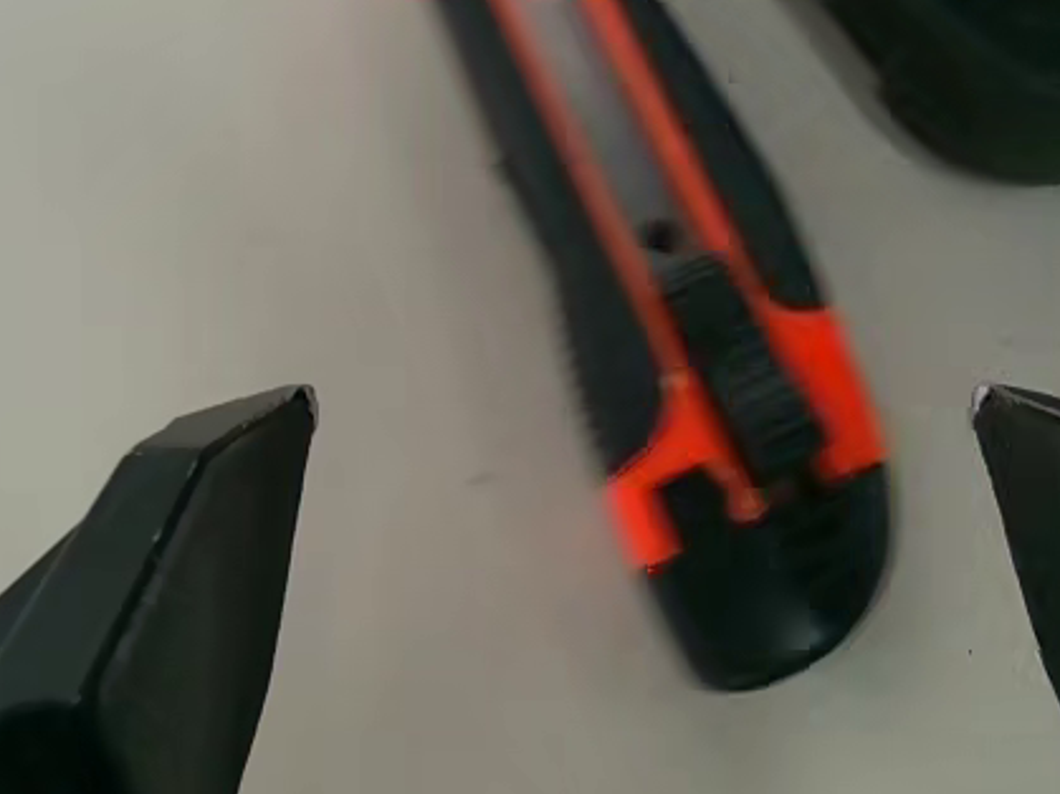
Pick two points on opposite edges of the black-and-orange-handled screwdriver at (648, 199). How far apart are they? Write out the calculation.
True size ≈ 3.4 cm
Edges: (539, 238), (761, 159)
Apparent size = √((761 - 539)² + (238 - 159)²) = 236 px
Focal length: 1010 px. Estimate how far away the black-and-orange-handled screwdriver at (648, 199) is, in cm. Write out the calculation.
Distance from the camera = focal length · true size / apparent size = 1010 · 3.4 / 236 = 14.6 cm
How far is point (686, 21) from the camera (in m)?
0.162
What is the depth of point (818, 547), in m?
0.131
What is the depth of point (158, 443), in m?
0.078
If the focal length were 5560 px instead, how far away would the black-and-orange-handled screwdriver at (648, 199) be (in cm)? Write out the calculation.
Distance from the camera = focal length · true size / apparent size = 5560 · 3.4 / 236 = 80.1 cm
